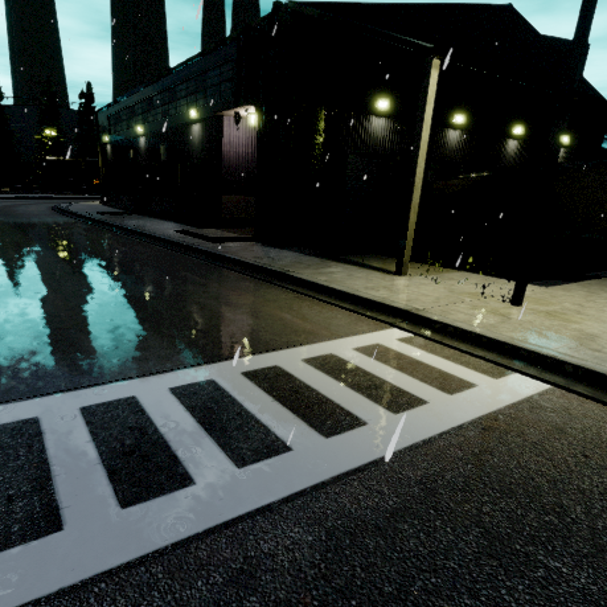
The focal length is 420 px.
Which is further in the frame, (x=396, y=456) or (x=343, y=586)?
(x=396, y=456)

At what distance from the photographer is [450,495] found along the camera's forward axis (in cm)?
372

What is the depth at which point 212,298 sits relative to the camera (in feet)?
31.6

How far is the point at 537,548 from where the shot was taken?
3.23 meters

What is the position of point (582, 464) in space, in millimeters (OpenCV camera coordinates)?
(2746, 1622, 4376)

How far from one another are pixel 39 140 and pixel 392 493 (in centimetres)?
7857

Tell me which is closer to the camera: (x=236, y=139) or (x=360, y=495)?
(x=360, y=495)

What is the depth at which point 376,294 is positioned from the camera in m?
9.87

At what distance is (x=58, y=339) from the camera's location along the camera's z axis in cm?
652

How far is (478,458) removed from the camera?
170 inches

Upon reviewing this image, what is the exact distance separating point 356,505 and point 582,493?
210 cm

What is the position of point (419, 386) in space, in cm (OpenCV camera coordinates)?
(155, 115, 586)

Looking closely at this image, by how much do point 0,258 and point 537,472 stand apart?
49.0 ft

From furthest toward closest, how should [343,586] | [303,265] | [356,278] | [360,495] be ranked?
[303,265] → [356,278] → [360,495] → [343,586]

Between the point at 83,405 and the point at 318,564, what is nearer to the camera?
the point at 318,564

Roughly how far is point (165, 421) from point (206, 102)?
776 inches

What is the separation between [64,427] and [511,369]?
20.2 ft

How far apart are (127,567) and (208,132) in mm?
20729

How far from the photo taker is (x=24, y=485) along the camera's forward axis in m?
3.28

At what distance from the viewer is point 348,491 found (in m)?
3.64

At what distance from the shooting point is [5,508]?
9.92 ft

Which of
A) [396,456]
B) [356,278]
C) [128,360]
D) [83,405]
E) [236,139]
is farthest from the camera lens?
[236,139]

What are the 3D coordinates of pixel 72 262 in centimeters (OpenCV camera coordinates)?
(-728, -126, 1276)
